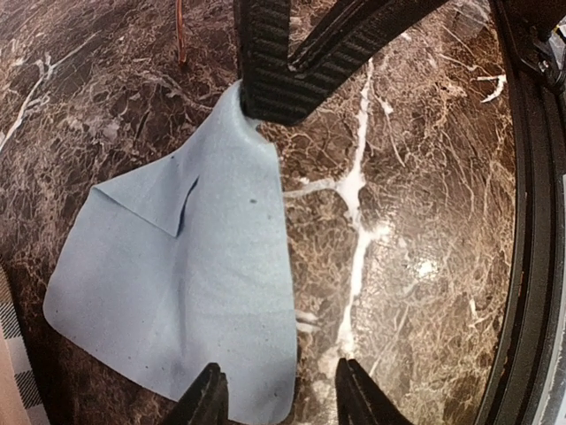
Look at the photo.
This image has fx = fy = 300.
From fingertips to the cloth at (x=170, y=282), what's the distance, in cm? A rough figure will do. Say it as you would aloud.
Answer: Seven centimetres
